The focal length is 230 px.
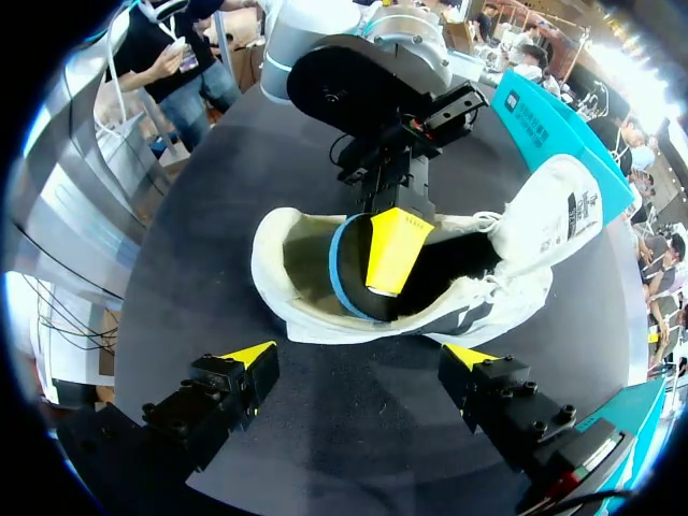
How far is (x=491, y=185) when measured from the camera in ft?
0.963

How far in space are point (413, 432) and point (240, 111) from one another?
59.2 centimetres

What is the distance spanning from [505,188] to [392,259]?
1.035 feet

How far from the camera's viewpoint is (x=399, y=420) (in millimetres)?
169

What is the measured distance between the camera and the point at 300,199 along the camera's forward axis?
255 millimetres

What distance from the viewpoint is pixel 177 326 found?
183 millimetres

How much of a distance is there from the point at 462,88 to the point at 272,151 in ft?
0.942

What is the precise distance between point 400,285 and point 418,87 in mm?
122

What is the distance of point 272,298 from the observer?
0.115 metres

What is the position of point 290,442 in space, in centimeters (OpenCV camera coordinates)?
(-6.3, 16.4, 15.3)

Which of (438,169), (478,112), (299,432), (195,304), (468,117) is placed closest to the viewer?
(468,117)

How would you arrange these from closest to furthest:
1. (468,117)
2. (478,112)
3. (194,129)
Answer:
(468,117), (478,112), (194,129)

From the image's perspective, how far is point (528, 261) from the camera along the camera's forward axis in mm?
114

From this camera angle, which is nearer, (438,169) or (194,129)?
(438,169)

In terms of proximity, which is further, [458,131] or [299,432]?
[299,432]

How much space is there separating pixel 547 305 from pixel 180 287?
1.516ft

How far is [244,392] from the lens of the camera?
66 millimetres

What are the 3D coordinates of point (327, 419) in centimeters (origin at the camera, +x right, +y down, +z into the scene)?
(-2.9, 13.9, 16.7)

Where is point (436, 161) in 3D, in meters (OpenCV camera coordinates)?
(0.117, -0.154, 0.301)

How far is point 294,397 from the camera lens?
0.173 metres

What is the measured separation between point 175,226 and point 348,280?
281 millimetres

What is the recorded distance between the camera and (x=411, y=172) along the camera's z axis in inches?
4.18
